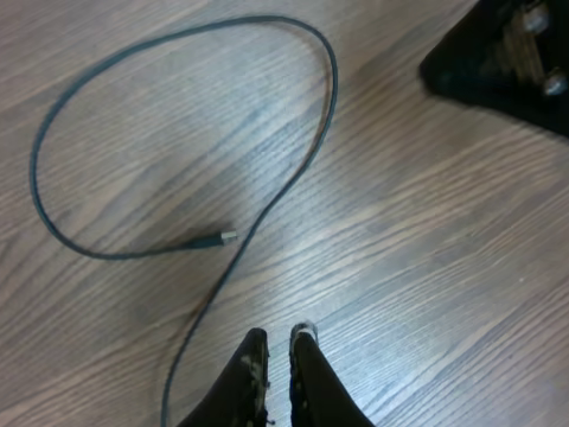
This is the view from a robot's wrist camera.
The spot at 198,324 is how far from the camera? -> 341 mm.
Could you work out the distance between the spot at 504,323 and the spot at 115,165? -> 393 mm.
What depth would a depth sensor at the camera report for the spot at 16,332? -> 323 mm.
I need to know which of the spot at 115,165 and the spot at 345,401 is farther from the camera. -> The spot at 115,165.
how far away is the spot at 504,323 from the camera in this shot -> 378 mm.
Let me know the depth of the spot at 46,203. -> 318 mm.
